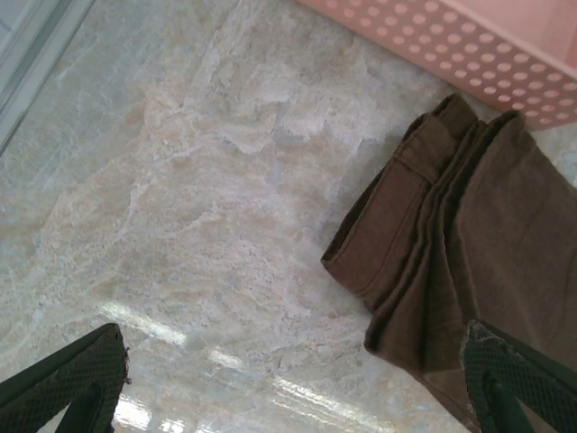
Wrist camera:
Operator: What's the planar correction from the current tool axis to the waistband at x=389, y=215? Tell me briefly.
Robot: Go 7.1 centimetres to the right and 4.0 centimetres down.
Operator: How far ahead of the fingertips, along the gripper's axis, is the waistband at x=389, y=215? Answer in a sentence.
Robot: Depth-wise, along the approach, the waistband at x=389, y=215 lies in front of the fingers by 16.1 centimetres.
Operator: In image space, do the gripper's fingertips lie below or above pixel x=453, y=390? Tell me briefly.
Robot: In the photo, the gripper's fingertips are above pixel x=453, y=390.
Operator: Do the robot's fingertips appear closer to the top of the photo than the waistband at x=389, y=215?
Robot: No.
